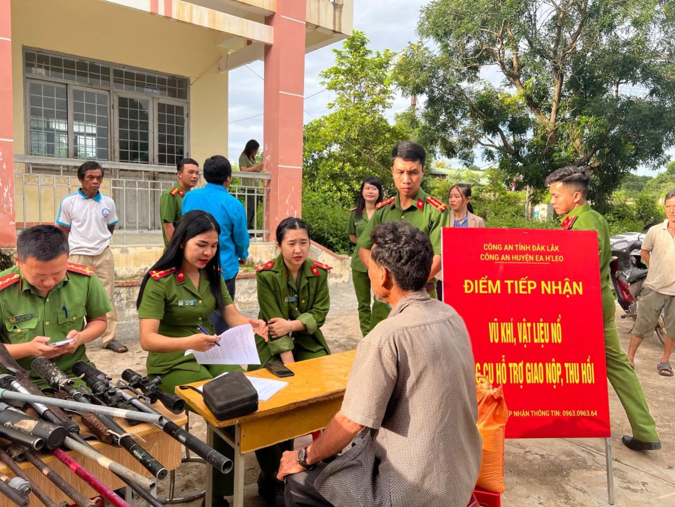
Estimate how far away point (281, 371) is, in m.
2.50
